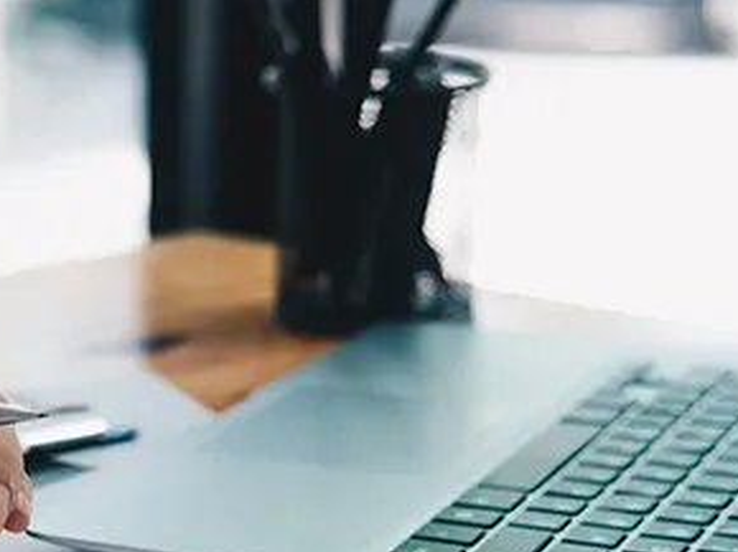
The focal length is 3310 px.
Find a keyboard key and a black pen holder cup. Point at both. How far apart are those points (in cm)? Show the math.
Keyboard key: at (540, 459), depth ≈ 98.0 cm
Black pen holder cup: at (377, 199), depth ≈ 121.8 cm
Gap in the image plane ≈ 9.8 cm
Depth gap = 121.8 - 98.0 = 23.8 cm
Total distance = √(gap in the image plane² + depth gap²) = √(9.8² + 23.8²) = 25.7 cm
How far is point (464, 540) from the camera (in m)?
0.899
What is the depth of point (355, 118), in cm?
120.7
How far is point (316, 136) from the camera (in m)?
1.215
